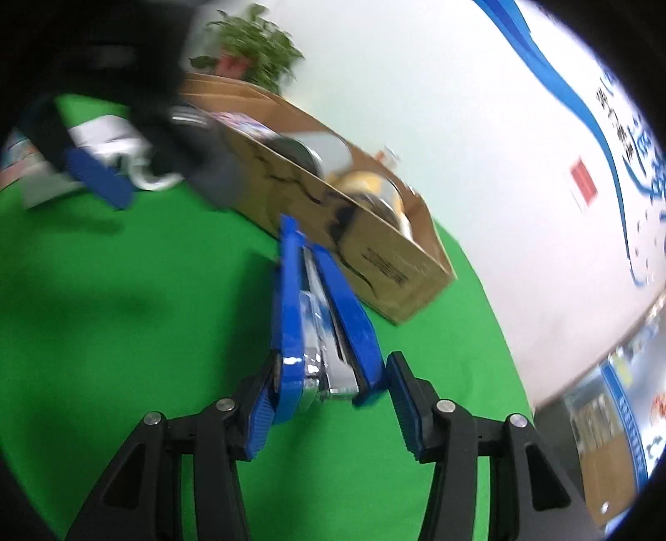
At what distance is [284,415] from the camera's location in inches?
3.81

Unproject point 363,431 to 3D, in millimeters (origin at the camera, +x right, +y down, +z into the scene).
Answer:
(20, 99, 149)

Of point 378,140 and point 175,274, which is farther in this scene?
point 378,140

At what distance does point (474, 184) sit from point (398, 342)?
98.3 centimetres

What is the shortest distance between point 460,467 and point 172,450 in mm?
87

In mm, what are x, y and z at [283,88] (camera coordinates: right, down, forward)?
(-211, -825, 826)

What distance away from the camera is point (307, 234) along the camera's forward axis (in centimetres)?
22.5

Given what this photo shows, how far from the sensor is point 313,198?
0.20 m

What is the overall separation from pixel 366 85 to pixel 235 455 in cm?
111.8

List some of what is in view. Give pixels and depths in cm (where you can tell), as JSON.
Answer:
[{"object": "potted plant", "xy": [254, 54]}, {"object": "blue stapler", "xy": [300, 300], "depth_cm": 13.0}, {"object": "cardboard box", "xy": [375, 258], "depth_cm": 22.3}]

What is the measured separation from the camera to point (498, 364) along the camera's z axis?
0.38 metres

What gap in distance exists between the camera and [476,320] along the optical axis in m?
0.45

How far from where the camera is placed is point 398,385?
0.10m

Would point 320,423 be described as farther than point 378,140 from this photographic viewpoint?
No

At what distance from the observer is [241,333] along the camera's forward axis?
5.89 inches

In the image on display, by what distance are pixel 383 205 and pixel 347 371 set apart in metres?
0.15

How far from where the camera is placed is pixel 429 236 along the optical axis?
341 mm

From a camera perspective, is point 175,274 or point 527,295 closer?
point 175,274
